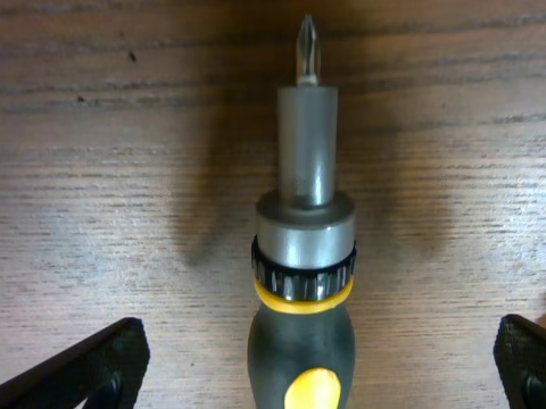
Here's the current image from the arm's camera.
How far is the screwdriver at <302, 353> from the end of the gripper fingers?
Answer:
about 0.008 m
